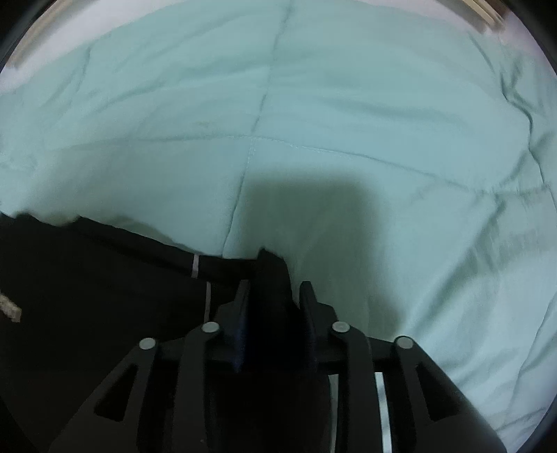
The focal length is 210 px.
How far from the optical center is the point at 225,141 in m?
0.155

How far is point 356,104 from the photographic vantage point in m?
0.148

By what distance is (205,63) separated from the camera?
0.562 feet

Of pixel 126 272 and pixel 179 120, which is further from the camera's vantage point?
pixel 179 120

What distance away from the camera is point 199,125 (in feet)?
0.532

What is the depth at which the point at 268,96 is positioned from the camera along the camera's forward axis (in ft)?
0.526

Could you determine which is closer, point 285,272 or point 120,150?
point 285,272

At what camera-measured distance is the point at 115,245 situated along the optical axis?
0.427 feet

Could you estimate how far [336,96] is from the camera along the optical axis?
0.496 feet

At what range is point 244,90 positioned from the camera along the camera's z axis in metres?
0.164

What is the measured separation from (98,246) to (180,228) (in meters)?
0.076

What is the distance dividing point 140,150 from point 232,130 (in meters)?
0.089

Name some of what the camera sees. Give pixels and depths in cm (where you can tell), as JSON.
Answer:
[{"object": "teal quilt", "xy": [348, 104], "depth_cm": 14.9}, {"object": "garment", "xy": [87, 278]}]

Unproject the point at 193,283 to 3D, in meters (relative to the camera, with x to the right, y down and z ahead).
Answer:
(-0.055, 0.033, 0.132)

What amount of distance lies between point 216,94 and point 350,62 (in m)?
0.133

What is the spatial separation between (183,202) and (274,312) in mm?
98

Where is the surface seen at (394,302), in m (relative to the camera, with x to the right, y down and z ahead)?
(0.072, 0.043, 0.114)

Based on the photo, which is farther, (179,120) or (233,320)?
(179,120)
